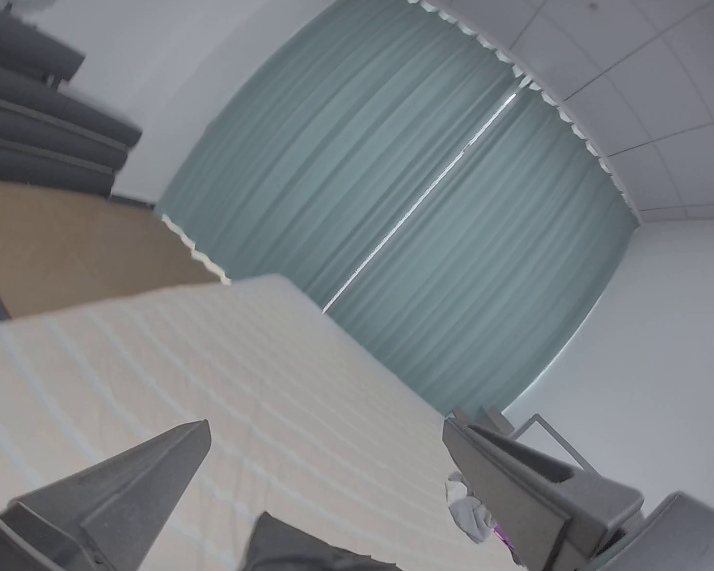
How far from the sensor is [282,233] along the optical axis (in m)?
1.753

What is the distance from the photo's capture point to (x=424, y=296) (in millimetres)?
1777

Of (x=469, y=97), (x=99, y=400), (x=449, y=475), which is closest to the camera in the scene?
(x=99, y=400)

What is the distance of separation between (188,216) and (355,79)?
1.657 meters

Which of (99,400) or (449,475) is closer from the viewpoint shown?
(99,400)

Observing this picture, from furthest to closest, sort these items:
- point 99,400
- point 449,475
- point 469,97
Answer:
point 469,97 → point 449,475 → point 99,400

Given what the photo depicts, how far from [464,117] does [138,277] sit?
7.678 feet

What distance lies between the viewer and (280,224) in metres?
1.747

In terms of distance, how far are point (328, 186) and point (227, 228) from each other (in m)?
0.808

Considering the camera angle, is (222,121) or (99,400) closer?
(99,400)

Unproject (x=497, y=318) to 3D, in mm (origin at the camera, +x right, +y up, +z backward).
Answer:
(1053, -230, -1788)

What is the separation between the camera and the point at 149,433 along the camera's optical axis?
0.236 metres

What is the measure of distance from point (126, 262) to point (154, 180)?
0.889m

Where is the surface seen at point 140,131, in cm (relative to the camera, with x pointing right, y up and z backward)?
(-133.8, 102.5, -114.3)

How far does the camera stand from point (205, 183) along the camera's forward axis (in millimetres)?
1707

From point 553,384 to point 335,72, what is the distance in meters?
2.869

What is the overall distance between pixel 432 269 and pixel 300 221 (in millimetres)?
973

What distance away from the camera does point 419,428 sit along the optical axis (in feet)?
3.400

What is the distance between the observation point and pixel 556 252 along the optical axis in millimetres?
1734

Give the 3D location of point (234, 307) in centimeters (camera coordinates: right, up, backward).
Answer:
(-37.2, -6.4, -72.3)

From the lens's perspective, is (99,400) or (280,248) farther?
(280,248)

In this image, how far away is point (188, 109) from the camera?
53.43 inches

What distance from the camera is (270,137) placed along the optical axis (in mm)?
1672
